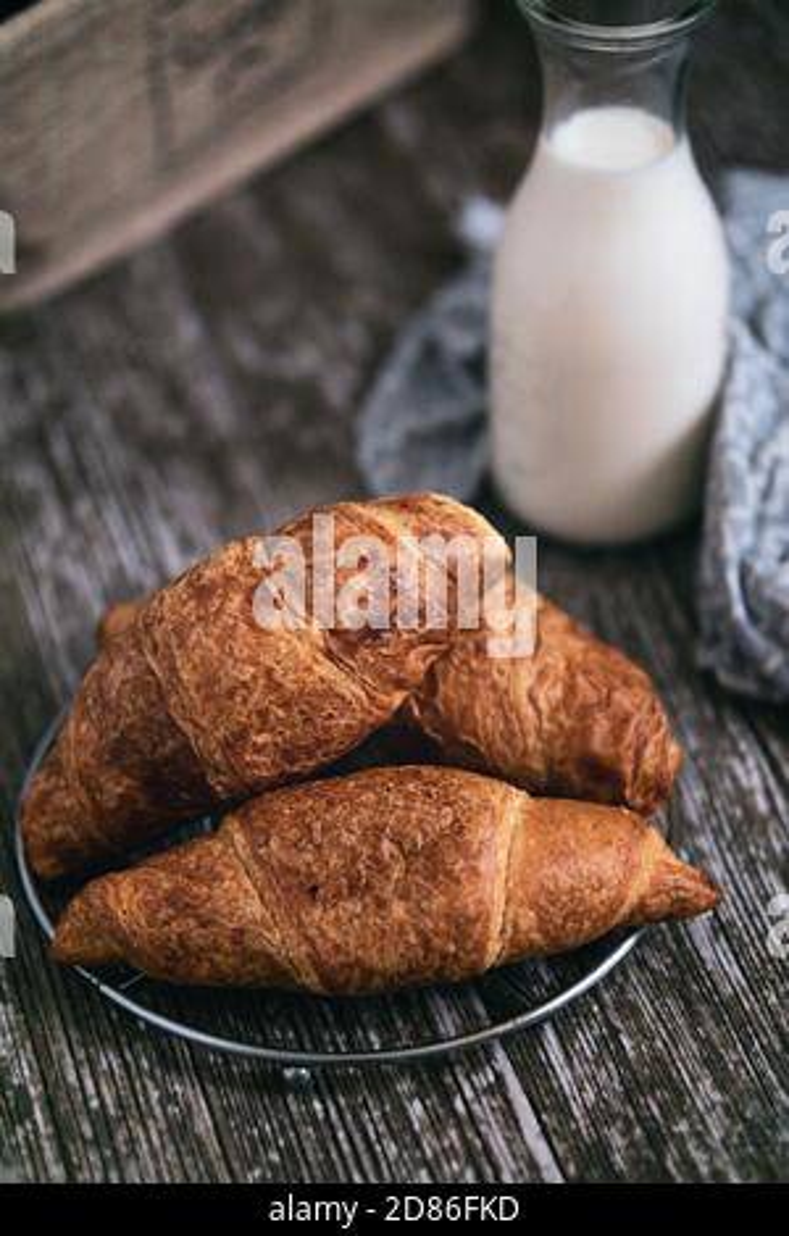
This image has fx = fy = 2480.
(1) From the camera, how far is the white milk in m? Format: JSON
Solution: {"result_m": 0.754}
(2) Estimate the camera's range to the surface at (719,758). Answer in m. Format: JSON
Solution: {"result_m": 0.743}
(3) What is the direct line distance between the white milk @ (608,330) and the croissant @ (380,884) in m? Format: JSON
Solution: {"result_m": 0.210}
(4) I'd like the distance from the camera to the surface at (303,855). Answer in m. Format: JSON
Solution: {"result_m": 0.635}
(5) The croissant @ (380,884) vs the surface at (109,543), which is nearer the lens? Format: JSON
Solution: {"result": "croissant @ (380,884)"}
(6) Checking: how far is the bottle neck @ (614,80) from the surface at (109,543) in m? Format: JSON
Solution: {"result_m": 0.235}
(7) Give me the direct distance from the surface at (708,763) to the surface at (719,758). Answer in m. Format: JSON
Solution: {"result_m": 0.004}
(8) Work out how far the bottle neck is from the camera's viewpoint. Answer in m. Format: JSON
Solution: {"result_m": 0.726}
